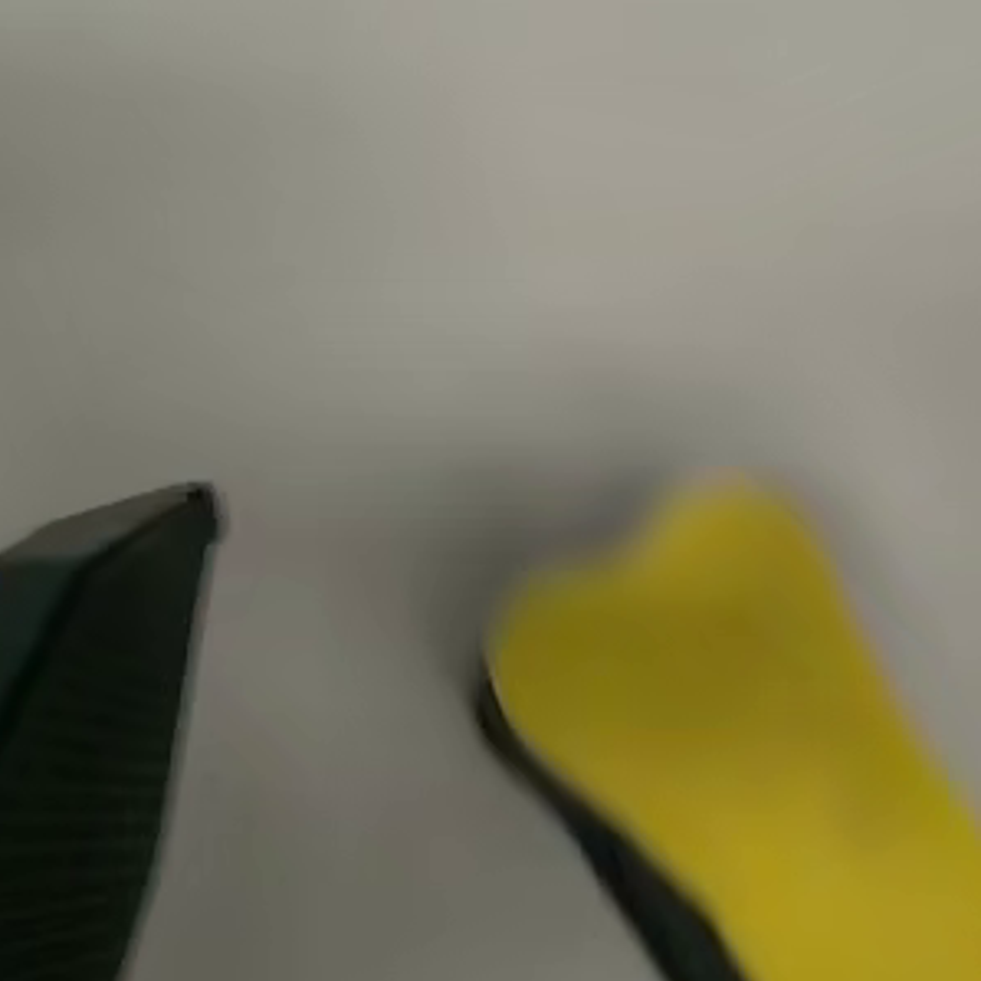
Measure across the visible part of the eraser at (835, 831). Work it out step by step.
True size ≈ 3.7 cm
Opposite edges: (650, 954), (940, 762)
Size in the image = sqrt((940 - 650)^2 + (954 - 762)^2) = 348 px
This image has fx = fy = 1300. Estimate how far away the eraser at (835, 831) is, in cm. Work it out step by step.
Depth = focal length * true size / size in the image = 1300 * 3.7 / 348 = 13.8 cm
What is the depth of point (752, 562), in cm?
14.5
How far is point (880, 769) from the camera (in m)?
0.137
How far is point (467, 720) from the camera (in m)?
0.131
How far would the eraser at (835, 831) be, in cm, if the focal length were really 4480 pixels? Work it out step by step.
Depth = focal length * true size / size in the image = 4480 * 3.7 / 348 = 47.6 cm
